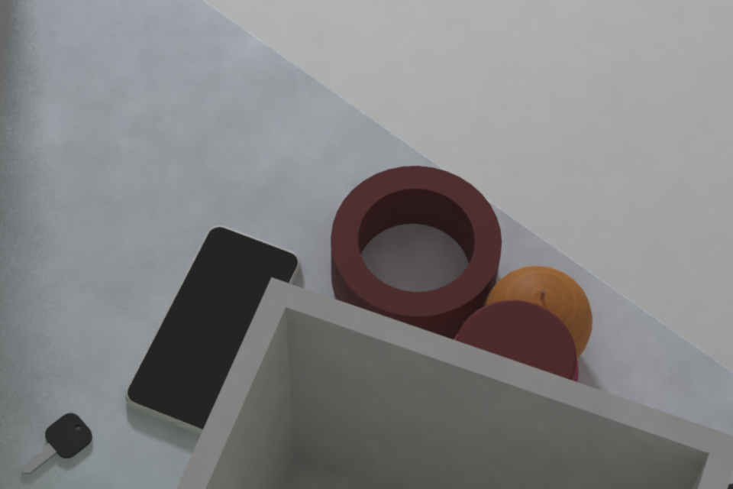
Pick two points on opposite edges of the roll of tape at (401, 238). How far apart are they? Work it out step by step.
Physical size ≈ 11.2 cm
Edge pixels: (335, 216), (497, 271)
Apparent size = √((497 − 335)² + (271 − 216)²) = 171 px
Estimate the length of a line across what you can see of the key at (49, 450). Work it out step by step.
Physical size ≈ 5.0 cm
Edge pixels: (21, 472), (84, 423)
Apparent size = √((84 − 21)² + (472 − 423)²) = 80 px
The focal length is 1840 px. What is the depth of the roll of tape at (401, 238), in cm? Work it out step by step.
Distance from the camera = focal length × physical size ÷ apparent size = 1840 × 11.2 ÷ 171 = 120.5 cm
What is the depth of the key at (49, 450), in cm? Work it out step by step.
Distance from the camera = focal length × physical size ÷ apparent size = 1840 × 5.0 ÷ 80 = 115.0 cm
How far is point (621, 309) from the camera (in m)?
1.221
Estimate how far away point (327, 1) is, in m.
2.314
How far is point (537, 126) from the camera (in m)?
2.232
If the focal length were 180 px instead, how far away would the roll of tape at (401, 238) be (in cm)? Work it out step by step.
Distance from the camera = focal length × physical size ÷ apparent size = 180 × 11.2 ÷ 171 = 11.8 cm
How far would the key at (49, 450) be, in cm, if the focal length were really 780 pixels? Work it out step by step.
Distance from the camera = focal length × physical size ÷ apparent size = 780 × 5.0 ÷ 80 = 48.8 cm
